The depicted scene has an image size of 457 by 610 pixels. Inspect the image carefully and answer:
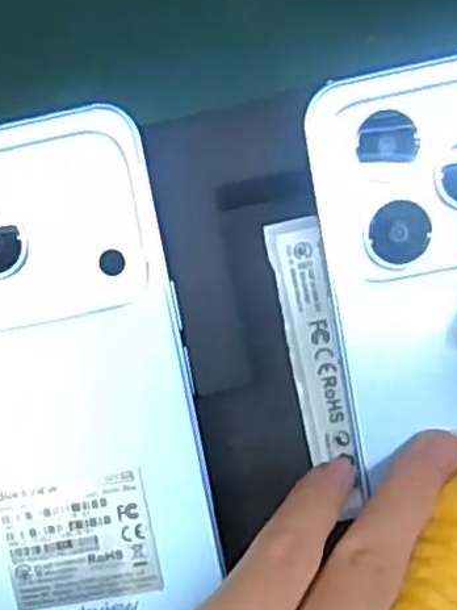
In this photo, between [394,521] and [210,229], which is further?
[210,229]

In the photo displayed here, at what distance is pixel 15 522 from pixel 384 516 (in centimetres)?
9.5

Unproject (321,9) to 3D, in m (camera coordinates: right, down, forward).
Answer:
(0.030, -0.094, 0.276)

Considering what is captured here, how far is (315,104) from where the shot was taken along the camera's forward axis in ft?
0.64

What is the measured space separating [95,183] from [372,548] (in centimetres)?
10.7

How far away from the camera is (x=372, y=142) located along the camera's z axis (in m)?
0.19

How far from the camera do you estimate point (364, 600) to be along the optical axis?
15.7cm

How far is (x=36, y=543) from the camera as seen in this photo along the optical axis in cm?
19.8

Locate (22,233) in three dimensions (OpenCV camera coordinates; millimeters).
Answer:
(-50, -17, 195)

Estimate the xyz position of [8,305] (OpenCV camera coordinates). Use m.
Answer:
(-0.055, 0.001, 0.196)

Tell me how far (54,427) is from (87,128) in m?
0.07

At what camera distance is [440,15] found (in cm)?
27.1

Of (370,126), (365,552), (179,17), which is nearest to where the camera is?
(365,552)

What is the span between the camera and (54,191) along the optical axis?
19.5 centimetres

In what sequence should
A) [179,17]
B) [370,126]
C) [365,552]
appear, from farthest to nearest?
[179,17] > [370,126] > [365,552]

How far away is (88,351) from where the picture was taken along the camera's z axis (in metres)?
0.20

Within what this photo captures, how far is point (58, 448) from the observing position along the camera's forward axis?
0.20m

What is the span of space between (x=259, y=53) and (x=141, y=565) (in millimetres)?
169

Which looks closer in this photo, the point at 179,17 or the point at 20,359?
the point at 20,359

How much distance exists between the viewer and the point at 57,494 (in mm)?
199

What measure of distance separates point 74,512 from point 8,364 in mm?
42

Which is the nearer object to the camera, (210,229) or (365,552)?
(365,552)

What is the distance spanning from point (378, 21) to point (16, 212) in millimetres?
144
